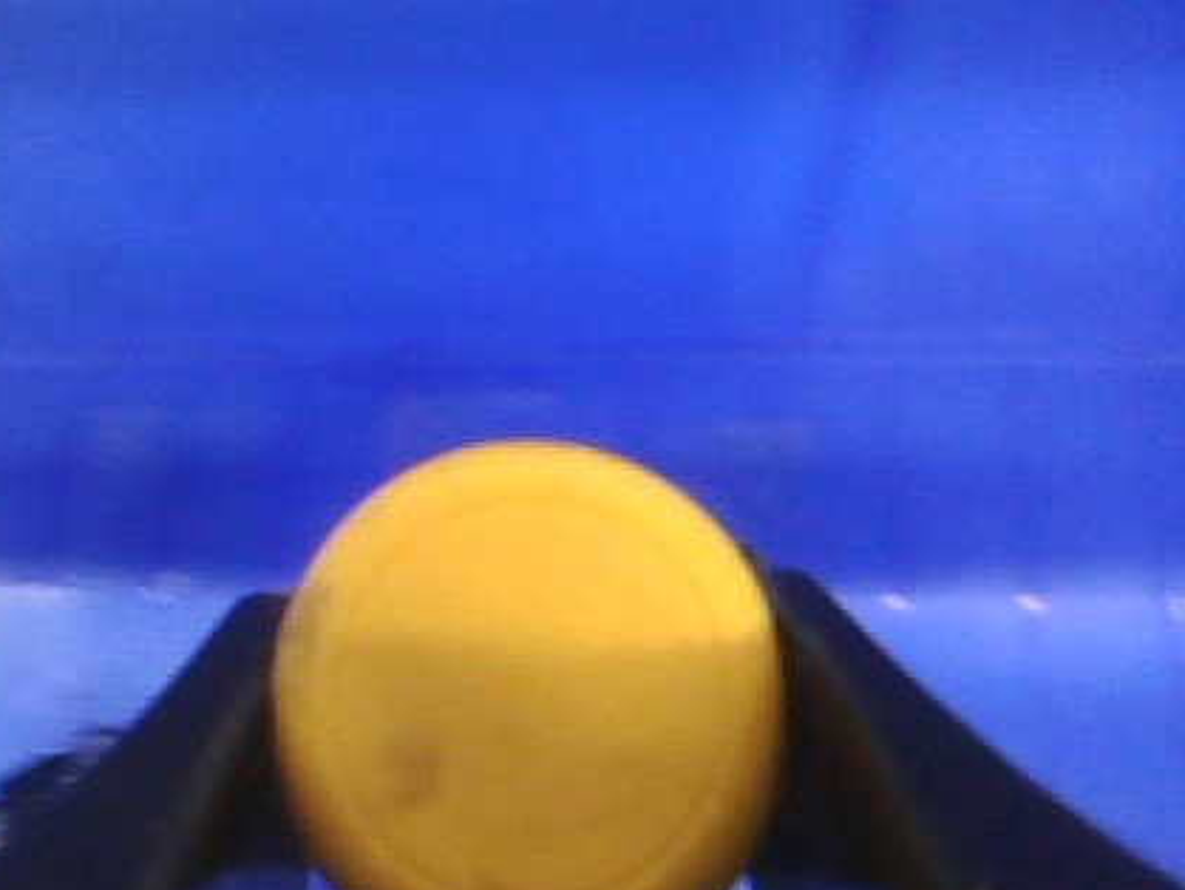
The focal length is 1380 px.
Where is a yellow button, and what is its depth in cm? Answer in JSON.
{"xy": [528, 693], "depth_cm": 10.0}
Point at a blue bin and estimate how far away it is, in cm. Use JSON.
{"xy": [182, 97], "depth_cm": 19.2}
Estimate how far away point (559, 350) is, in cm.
25.7
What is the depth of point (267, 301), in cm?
24.8
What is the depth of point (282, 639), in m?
0.101
